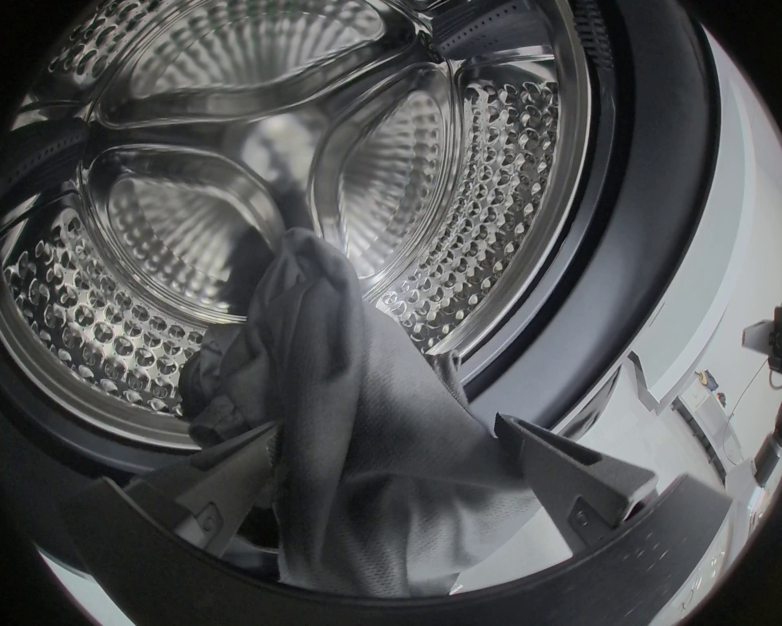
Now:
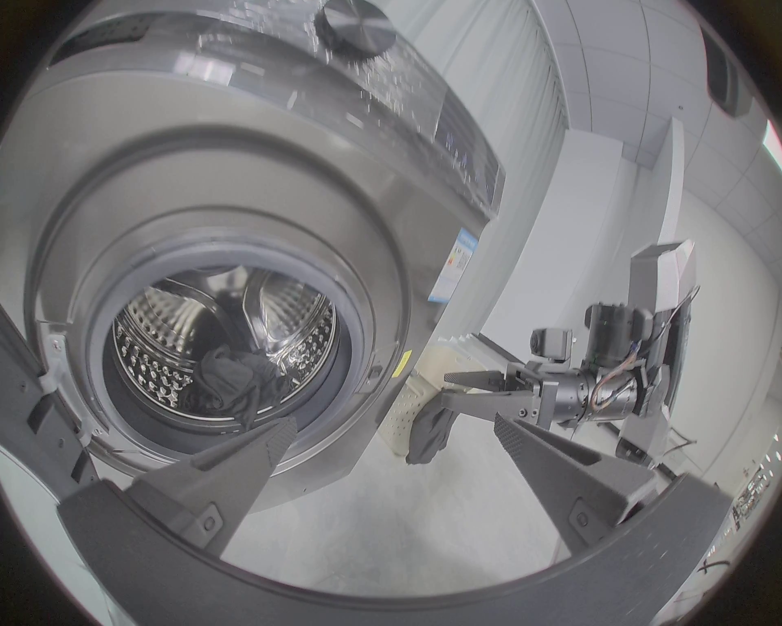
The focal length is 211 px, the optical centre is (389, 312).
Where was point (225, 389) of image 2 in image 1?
[270, 369]
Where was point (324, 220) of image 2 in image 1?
out of view
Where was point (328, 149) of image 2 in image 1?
out of view
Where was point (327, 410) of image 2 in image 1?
[575, 405]
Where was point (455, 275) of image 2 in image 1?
out of view
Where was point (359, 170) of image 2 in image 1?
out of view
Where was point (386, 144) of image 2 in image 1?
out of view
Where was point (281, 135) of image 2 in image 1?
out of view
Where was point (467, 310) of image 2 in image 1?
hidden
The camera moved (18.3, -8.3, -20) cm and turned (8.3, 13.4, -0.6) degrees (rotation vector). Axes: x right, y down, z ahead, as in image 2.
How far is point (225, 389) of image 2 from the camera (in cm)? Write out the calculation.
Same point in image 1: (270, 369)
Lens distortion: too large to triangulate
Depth ≈ 27.6 cm
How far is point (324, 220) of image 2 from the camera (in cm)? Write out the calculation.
Same point in image 1: out of view, so can't triangulate
Depth ≈ 16.5 cm
